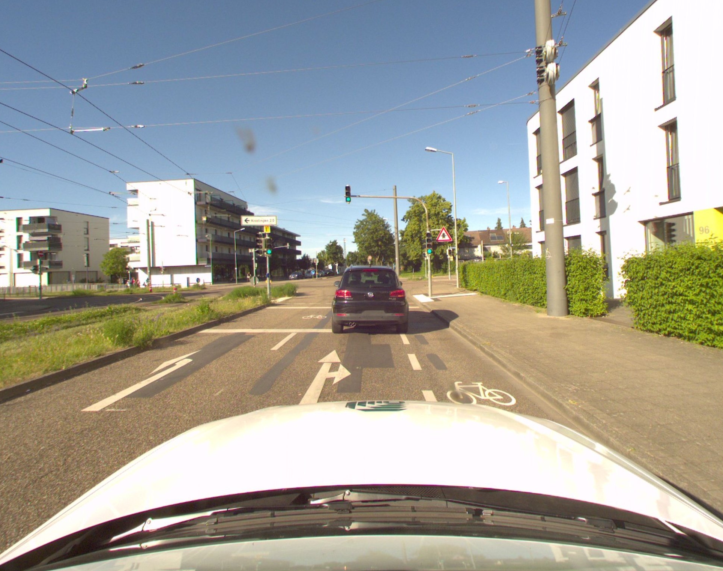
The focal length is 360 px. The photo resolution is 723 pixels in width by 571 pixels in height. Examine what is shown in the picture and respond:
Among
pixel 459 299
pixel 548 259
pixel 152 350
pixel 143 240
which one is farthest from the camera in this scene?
pixel 143 240

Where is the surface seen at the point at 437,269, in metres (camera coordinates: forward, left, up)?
(50.84, -10.68, 2.23)

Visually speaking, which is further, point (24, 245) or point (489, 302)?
point (24, 245)

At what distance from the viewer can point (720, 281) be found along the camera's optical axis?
5.40m

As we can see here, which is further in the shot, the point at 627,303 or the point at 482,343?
the point at 627,303

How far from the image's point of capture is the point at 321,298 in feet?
65.3

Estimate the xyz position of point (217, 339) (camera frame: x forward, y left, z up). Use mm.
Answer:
(8239, 3195, -1156)

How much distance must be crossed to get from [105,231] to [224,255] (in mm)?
25480

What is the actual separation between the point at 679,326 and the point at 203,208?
6245cm

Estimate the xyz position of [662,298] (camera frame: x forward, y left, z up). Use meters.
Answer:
(6.51, -5.45, -0.22)

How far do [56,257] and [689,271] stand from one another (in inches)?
3070

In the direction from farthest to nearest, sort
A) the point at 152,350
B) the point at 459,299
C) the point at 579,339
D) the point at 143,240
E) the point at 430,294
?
the point at 143,240, the point at 430,294, the point at 459,299, the point at 152,350, the point at 579,339

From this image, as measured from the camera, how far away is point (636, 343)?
240 inches

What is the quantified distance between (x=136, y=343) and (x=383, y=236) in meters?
60.1

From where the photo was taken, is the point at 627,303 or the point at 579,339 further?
the point at 627,303

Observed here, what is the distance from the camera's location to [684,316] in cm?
617

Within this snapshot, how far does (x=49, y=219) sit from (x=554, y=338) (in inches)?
3010

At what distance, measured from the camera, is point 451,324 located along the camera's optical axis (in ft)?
30.8

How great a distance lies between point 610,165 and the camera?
12.7 meters

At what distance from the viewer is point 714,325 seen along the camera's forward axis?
558 centimetres

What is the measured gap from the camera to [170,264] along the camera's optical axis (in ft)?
186

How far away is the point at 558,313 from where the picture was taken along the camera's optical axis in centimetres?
955

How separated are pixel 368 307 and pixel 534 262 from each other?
21.5ft
